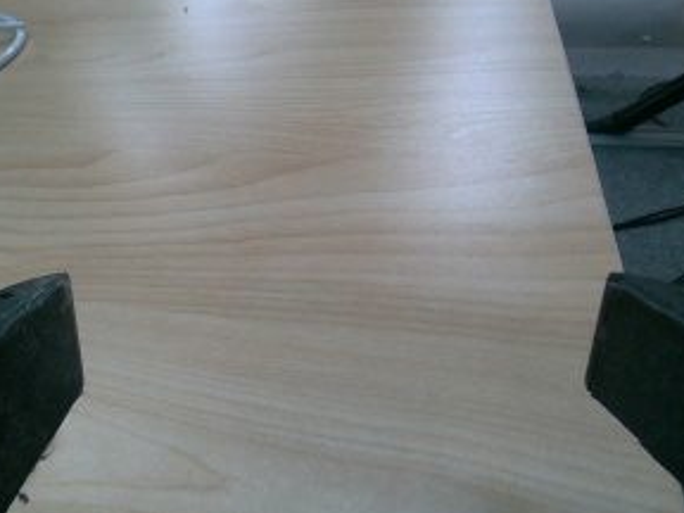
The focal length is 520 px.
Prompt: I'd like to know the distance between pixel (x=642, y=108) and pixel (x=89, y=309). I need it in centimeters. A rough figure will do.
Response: 145 cm

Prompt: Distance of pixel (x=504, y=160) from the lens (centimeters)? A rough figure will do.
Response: 21 cm

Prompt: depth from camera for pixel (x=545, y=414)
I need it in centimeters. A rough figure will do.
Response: 14 cm

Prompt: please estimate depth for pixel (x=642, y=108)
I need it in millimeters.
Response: 1310 mm

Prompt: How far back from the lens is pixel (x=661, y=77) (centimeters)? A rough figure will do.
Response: 151 cm

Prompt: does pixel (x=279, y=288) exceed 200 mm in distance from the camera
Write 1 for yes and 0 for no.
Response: 0

